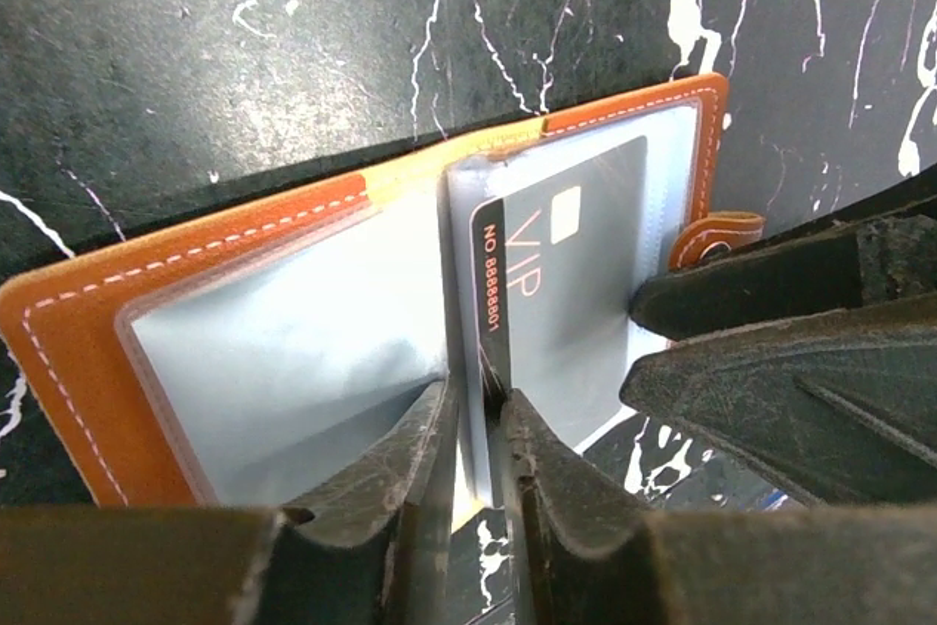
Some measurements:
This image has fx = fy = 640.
So, is the grey credit card seen at (558, 231) within 20 mm of the straight line the gripper's pointing along? Format: JSON
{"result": false}
Thinking about the card holder seen at (79, 310), would the grey credit card seen at (558, 231) need to go farther away from the camera or closer to the camera to end up in the same spot? Format: JSON
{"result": "closer"}
As the image shows it, is the card holder seen at (79, 310) left or right of the wallet seen at (231, 344)? Format: JSON
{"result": "left"}
Compared to the wallet seen at (231, 344), is the grey credit card seen at (558, 231) down or up on screen? Format: JSON
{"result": "up"}
